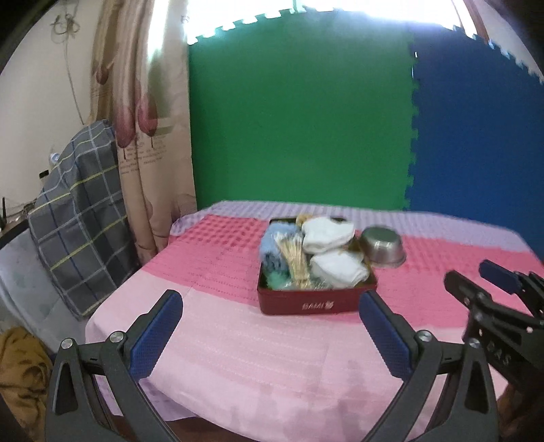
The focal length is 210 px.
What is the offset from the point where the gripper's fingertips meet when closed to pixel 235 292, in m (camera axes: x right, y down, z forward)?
(-0.059, 0.068, 0.203)

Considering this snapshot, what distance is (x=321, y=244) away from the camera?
312mm

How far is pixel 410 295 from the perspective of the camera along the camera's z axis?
0.286 metres

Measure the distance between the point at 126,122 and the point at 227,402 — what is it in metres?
0.681

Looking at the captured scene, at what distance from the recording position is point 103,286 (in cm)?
58.6

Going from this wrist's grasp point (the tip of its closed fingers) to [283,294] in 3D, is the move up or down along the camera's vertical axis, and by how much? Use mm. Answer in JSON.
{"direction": "down", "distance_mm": 49}

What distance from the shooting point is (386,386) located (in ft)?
0.541

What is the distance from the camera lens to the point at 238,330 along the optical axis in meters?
0.266

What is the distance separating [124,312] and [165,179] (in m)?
0.441

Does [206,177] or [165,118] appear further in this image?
[206,177]

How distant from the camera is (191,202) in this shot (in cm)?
71.4

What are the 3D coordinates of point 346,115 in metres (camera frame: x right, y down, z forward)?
(0.215, -0.327, 0.499)

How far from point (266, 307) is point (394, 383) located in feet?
0.672

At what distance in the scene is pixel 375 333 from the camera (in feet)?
0.272

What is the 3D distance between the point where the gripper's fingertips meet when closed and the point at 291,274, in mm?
163

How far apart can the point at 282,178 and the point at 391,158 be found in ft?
1.148

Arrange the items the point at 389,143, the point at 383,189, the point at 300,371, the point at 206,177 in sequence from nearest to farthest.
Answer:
the point at 300,371
the point at 389,143
the point at 383,189
the point at 206,177

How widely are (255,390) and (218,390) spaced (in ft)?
0.143

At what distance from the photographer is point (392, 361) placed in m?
0.063

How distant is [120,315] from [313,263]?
1.135ft

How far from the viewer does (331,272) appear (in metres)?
0.290

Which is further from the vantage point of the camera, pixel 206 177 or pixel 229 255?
pixel 206 177

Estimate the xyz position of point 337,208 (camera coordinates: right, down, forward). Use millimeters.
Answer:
(205, -69, 617)

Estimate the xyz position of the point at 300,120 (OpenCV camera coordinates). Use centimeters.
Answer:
(8.8, -32.5, 55.1)

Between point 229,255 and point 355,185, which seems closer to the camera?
point 229,255

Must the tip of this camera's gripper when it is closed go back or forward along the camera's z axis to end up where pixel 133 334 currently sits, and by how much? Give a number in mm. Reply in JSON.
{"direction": "back", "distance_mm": 67}

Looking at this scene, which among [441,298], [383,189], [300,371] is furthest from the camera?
[383,189]
